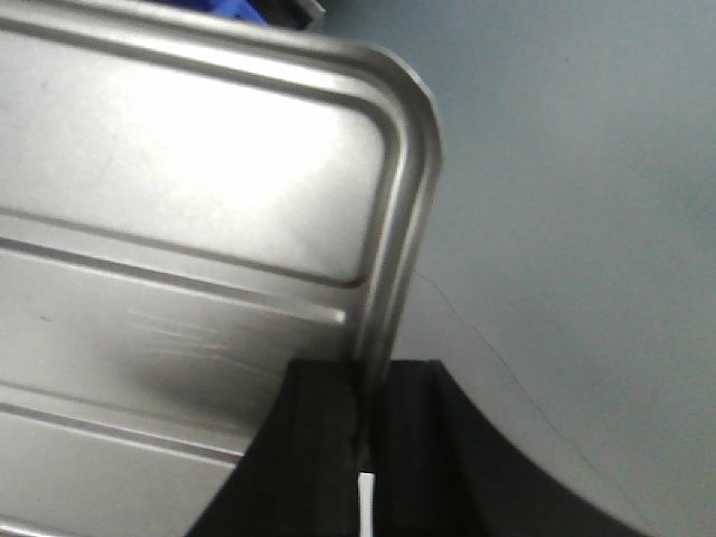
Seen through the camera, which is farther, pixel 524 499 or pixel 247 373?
pixel 247 373

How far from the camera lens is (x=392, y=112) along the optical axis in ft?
0.33

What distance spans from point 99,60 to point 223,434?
0.08m

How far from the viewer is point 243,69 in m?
0.10

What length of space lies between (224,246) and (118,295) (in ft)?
0.09

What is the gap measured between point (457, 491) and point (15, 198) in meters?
0.10

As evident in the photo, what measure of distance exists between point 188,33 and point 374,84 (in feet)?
0.12

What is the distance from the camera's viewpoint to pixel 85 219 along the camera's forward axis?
113 millimetres

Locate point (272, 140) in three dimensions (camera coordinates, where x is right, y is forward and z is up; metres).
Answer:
(-0.017, 0.108, 0.022)

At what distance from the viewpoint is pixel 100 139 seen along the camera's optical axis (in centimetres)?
10.9

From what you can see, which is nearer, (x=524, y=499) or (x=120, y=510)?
(x=524, y=499)

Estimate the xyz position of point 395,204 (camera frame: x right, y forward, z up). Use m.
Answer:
(0.007, 0.108, 0.009)

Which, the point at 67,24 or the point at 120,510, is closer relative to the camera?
the point at 67,24

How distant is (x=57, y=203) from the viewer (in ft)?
0.37

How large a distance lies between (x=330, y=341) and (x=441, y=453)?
3.8 centimetres

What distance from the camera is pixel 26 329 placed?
11.9 cm

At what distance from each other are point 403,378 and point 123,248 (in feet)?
0.21

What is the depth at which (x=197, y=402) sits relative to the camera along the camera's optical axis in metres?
0.11

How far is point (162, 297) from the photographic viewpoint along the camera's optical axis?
11.6 cm

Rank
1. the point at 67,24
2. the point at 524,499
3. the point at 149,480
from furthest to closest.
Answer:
the point at 149,480 → the point at 67,24 → the point at 524,499

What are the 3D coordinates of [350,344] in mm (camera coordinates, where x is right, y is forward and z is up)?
(-2, 113, -19)

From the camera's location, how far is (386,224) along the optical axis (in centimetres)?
10.9

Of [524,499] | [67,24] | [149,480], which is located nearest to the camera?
[524,499]
